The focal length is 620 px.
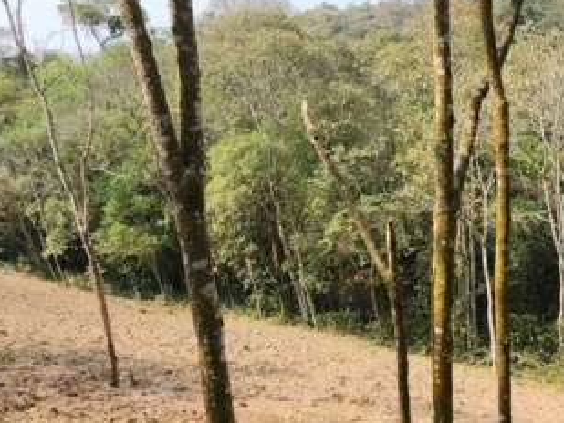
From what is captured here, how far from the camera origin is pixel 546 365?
14.8m

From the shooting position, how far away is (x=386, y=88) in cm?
1644

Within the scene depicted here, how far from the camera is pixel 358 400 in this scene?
10.5 m

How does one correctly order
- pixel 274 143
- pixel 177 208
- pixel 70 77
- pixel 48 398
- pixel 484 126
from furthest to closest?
pixel 70 77
pixel 274 143
pixel 484 126
pixel 48 398
pixel 177 208

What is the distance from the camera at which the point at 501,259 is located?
2.71m

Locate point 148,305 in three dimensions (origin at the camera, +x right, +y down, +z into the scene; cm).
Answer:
(-432, 313, 2067)

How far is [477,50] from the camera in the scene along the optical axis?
13.2m

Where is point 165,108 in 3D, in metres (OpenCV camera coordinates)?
(-0.55, -0.49, 3.15)

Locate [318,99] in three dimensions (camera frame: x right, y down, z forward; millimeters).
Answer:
(1056, -3033, 17493)

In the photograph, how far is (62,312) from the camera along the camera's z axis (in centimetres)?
1667

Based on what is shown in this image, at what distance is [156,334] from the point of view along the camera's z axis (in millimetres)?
15012

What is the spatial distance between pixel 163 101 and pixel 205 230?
658mm

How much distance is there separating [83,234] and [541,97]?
28.1 ft

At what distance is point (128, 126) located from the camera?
72.8 ft

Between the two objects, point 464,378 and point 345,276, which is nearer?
point 464,378

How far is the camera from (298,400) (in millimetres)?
10152

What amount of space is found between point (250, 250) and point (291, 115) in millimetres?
4460

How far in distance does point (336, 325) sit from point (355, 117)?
633cm

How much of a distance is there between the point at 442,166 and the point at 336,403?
8.20 meters

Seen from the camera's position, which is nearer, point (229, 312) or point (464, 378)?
point (464, 378)

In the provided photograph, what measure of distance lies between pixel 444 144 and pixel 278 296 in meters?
18.2

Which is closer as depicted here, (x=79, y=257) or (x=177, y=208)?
(x=177, y=208)

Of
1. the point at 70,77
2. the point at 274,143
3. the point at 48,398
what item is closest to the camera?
the point at 48,398
